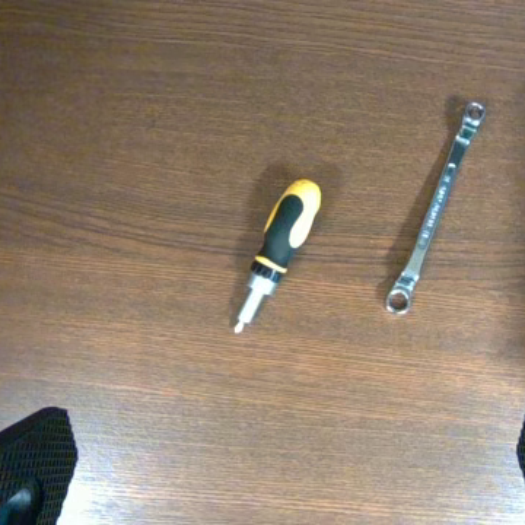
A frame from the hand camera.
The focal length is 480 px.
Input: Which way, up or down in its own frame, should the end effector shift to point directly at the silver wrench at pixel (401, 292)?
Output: Down.
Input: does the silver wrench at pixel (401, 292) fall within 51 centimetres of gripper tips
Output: Yep.
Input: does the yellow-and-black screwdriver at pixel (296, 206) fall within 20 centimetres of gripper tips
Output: Nope.
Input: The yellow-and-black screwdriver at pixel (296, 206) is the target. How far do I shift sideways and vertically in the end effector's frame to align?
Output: Left by 0.2 centimetres; down by 3.6 centimetres.
